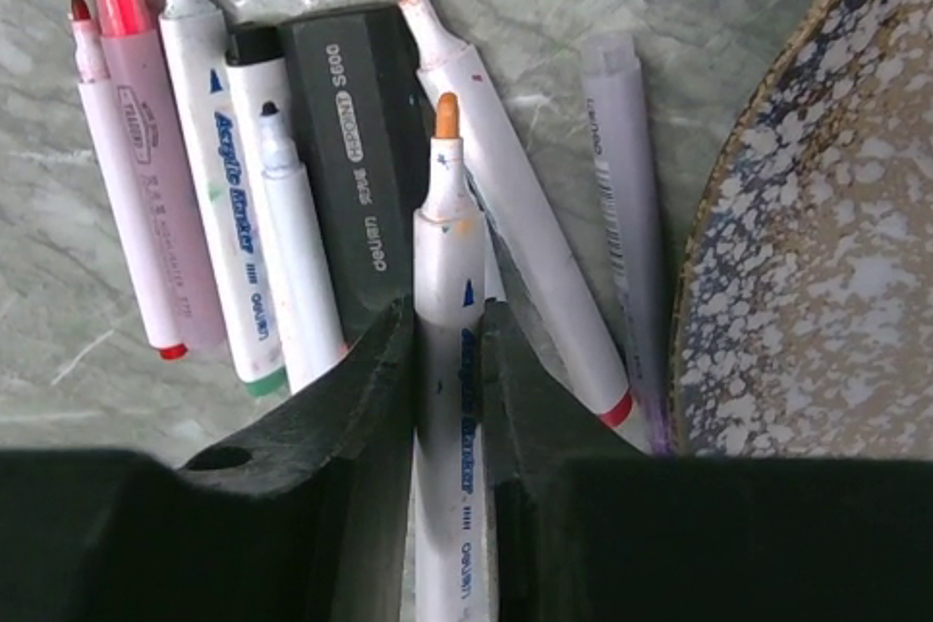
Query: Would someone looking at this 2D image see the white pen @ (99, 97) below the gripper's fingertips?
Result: No.
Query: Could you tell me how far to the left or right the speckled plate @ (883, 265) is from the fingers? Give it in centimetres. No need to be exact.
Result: 9 cm to the right.
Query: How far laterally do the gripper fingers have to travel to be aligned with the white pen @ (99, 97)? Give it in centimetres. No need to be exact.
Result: 7 cm to the left.
